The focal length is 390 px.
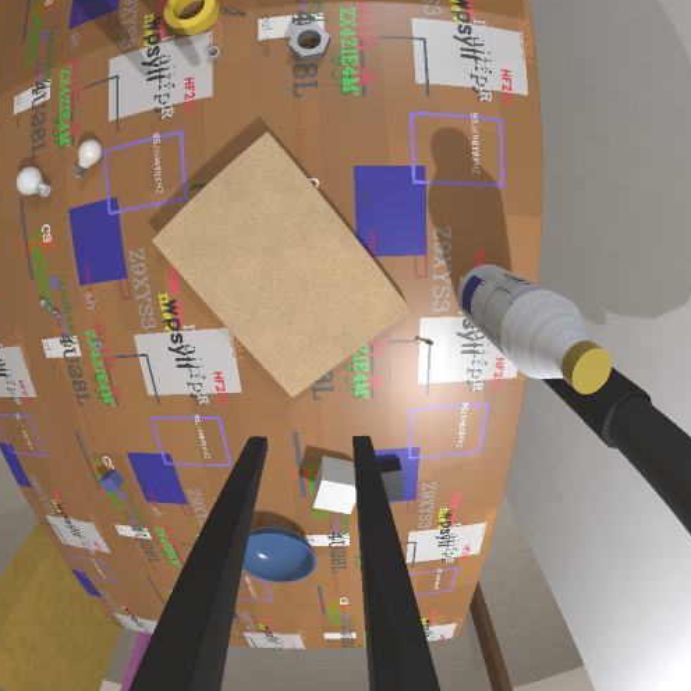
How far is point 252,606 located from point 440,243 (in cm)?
63.4

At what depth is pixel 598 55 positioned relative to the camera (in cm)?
43.5

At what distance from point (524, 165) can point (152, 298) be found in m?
0.395

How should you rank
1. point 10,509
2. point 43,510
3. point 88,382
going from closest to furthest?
point 88,382 → point 43,510 → point 10,509

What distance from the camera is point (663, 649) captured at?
30.8 centimetres

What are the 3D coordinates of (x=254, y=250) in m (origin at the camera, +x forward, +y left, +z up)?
(0.326, 0.079, 0.083)

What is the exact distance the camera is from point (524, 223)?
1.133ft

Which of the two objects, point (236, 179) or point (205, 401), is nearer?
point (236, 179)

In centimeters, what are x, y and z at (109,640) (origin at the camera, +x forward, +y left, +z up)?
(143.3, 132.7, -162.0)

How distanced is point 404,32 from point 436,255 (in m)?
0.223

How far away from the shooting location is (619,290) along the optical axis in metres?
0.526

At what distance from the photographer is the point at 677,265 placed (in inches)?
15.11

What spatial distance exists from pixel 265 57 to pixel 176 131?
4.26 inches

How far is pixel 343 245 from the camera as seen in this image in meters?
0.327

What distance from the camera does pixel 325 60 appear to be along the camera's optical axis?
0.947ft

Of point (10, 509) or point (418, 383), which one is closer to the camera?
point (418, 383)

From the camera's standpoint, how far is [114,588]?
550 millimetres

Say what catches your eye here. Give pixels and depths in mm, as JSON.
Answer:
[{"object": "nut", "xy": [309, 34], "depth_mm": 273}, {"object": "cube", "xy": [335, 485], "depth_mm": 397}, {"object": "bulb", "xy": [87, 156], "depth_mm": 287}, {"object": "block", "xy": [392, 478], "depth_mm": 421}, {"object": "bottle", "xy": [532, 328], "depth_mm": 234}, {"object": "box", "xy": [280, 266], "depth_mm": 332}]
